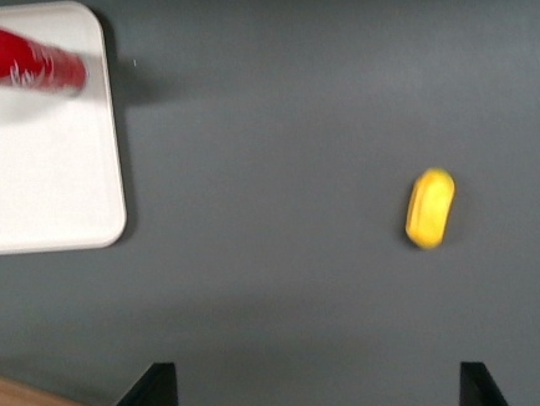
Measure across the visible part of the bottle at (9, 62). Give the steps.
True span ≈ 4.7 cm
Edges: (4, 85), (17, 35)
Span in pixels = √((17 - 4)² + (85 - 35)²) = 52 px
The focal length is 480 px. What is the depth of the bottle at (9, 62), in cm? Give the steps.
Depth = focal length × true span / span in pixels = 480 × 4.7 / 52 = 43.4 cm
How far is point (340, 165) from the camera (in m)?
0.540
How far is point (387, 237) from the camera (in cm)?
55.0
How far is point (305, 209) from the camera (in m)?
0.546
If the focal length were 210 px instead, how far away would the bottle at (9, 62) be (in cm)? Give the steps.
Depth = focal length × true span / span in pixels = 210 × 4.7 / 52 = 19.0 cm
